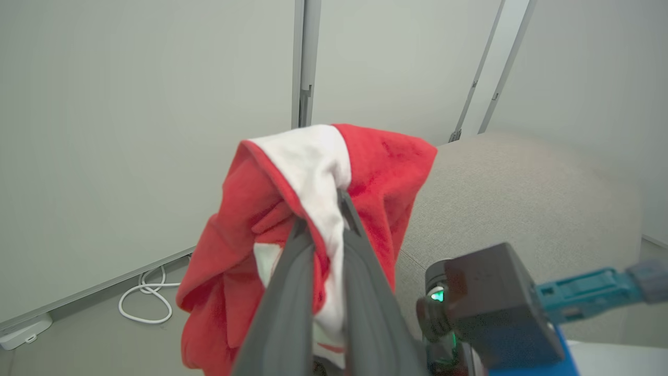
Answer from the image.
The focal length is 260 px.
### How far does the camera sit from the white panel at (323, 172)?
Options: 5.7 centimeters | 12.6 centimeters | 8.4 centimeters | 3.8 centimeters
8.4 centimeters

### Between the spot at (457, 97) and the spot at (288, 173), which is further from where the shot was taken?
Options: the spot at (288, 173) | the spot at (457, 97)
the spot at (457, 97)

### What is the direct line distance between the spot at (288, 173) and the spot at (213, 189)?
Options: 146.2 centimeters | 99.4 centimeters | 67.6 centimeters
67.6 centimeters

### The white panel at (323, 172) to the spot at (60, 157), how far?
Options: 61.8 centimeters | 31.3 centimeters
61.8 centimeters

### Depth of the spot at (584, 22) from the viewer?
Options: 165.5 centimeters | 97.7 centimeters
97.7 centimeters

### Which one is more distant from the lens: the spot at (60, 157) or the spot at (213, 189)?
Options: the spot at (60, 157) | the spot at (213, 189)
the spot at (213, 189)

